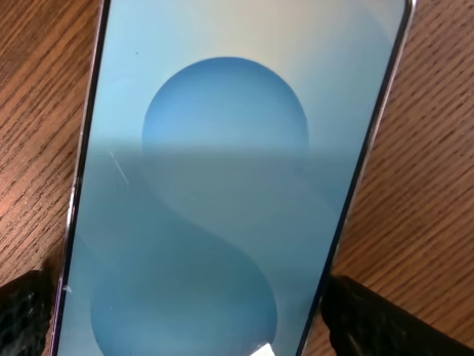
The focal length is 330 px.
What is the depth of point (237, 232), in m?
0.085
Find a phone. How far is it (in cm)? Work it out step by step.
Position in the image: (244, 72)
Endpoints: (80, 146), (354, 190)
Size in the image = sqrt((354 - 80)^2 + (190 - 146)^2) = 278 px
Real size ≈ 7.0 cm
Depth = focal length * real size / size in the image = 330 * 7.0 / 278 = 8.3 cm
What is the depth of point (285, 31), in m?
0.076
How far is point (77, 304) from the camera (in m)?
0.091
